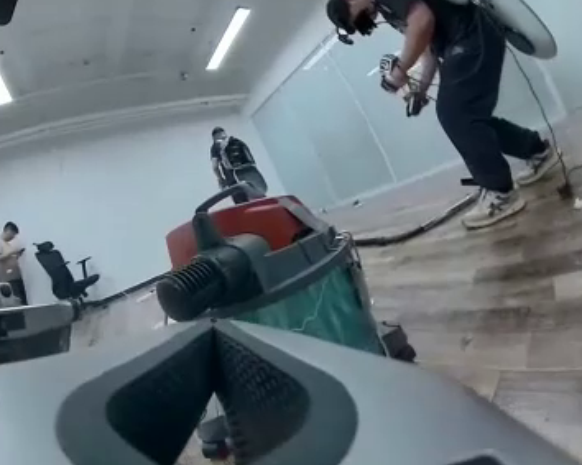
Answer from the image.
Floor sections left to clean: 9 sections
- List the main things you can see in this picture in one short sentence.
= I can see three people, a canister machine with a hose, a black office chair, ceiling lights, glass panels and a wood-look floor.
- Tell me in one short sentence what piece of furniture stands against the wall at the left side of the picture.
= It is a black office chair with armrests.
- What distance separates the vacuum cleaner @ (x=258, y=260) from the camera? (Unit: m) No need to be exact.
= 0.3
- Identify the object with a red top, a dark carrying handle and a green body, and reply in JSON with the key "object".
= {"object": "vacuum cleaner"}
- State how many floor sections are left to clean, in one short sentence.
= There are 9 sections left to clean.
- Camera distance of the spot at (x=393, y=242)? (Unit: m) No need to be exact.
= 1.4
